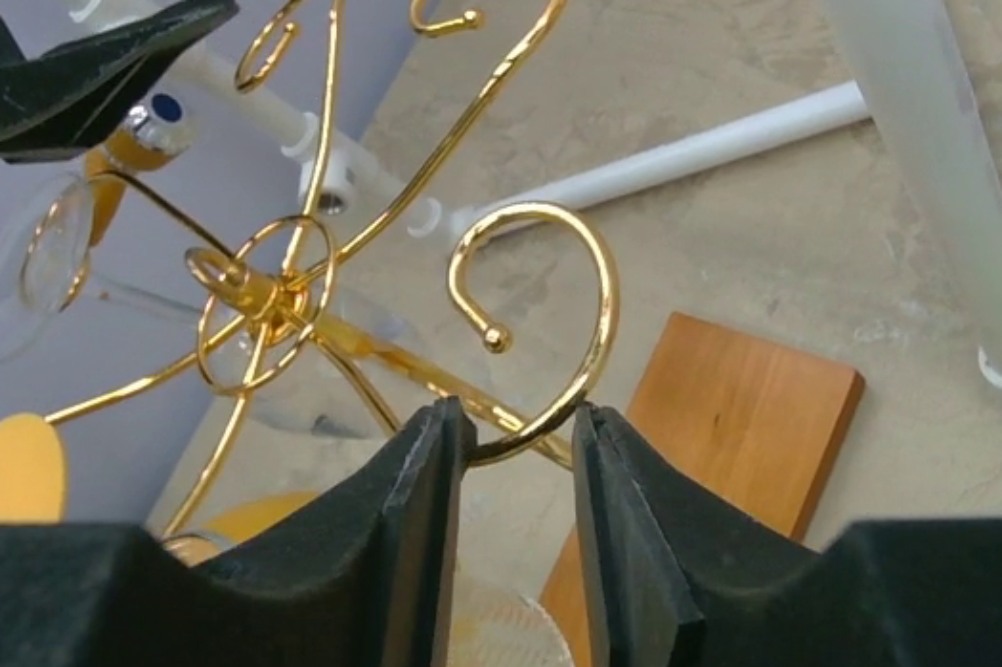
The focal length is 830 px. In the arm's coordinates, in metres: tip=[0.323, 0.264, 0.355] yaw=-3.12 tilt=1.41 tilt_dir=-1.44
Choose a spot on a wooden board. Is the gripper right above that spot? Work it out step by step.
Wooden board: pixel (742, 404)
Going straight down, the gripper lands at: (924, 620)
Error right in the picture ≈ -0.066 m
Error up in the picture ≈ 0.114 m
Picture right, in the arm's axes = (cos(yaw), sin(yaw)) = (cos(-3.12), sin(-3.12)) = (-1.000, -0.022)
Picture up, in the arm's axes = (-sin(yaw), cos(yaw)) = (0.022, -1.000)
Move = error right × picture right + error up × picture up = -0.066 × (-1.000, -0.022) + 0.114 × (0.022, -1.000) = (0.069, -0.113) m
New position = tip + move = (0.323, 0.264) + (0.069, -0.113) = (0.392, 0.151) m
Length of the move = √(0.069² + (-0.113)²) = 0.132 m
Lined up (within 0.02 m)? 0.132 ≥ 0.02, so no
